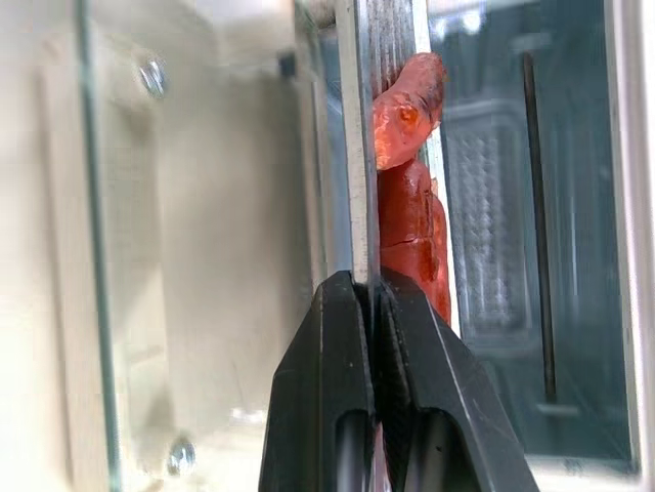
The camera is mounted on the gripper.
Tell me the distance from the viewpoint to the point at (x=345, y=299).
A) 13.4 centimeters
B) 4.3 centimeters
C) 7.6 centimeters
C) 7.6 centimeters
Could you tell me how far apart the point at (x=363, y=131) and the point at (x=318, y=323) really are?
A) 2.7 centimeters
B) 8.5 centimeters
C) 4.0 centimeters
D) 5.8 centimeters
C) 4.0 centimeters
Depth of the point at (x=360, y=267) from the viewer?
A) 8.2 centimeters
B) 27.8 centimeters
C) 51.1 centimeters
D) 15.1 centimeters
A) 8.2 centimeters
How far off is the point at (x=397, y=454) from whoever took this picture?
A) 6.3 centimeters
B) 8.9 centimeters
A) 6.3 centimeters
